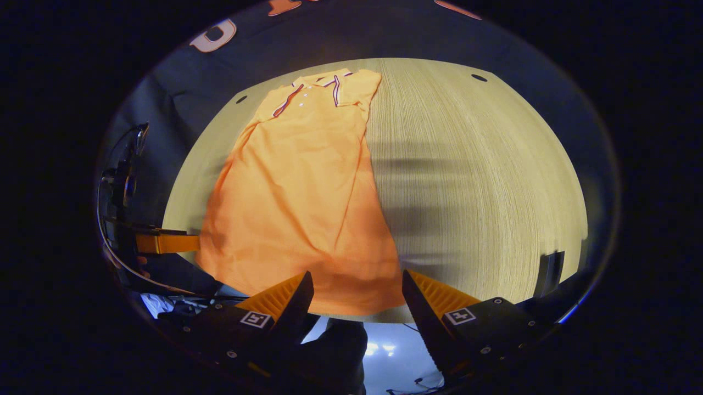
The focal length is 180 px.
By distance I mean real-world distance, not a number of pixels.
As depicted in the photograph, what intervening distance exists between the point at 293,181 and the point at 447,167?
0.673 feet

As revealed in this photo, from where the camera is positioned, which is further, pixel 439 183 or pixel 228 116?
pixel 228 116

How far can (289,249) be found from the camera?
0.19 metres

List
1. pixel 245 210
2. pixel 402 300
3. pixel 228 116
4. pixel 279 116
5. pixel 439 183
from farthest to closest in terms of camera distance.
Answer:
pixel 228 116 → pixel 279 116 → pixel 245 210 → pixel 439 183 → pixel 402 300

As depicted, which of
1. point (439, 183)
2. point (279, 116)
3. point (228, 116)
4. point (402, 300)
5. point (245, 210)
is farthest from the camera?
point (228, 116)

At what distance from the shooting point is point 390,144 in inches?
9.09

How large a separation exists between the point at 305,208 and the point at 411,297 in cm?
16.0

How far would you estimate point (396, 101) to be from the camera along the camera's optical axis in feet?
0.89

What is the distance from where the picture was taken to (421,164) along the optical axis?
0.684 feet

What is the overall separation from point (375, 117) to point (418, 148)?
0.333 feet

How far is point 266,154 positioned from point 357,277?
250 mm

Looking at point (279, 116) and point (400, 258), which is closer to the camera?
point (400, 258)

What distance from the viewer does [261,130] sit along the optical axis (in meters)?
0.29

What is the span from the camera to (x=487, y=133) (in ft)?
0.67

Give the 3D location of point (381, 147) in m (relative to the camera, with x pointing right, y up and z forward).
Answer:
(0.040, 0.085, 0.231)

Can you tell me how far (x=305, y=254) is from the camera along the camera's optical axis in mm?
187

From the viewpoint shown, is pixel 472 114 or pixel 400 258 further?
pixel 472 114

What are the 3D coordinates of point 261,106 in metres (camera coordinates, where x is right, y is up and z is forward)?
(-0.229, 0.274, 0.336)

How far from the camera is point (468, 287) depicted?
0.14m

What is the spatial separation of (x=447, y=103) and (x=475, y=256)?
299 mm

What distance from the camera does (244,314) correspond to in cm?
6.3

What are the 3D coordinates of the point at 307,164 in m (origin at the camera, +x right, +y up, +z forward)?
(-0.064, 0.060, 0.237)

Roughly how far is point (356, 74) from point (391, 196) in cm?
39.3
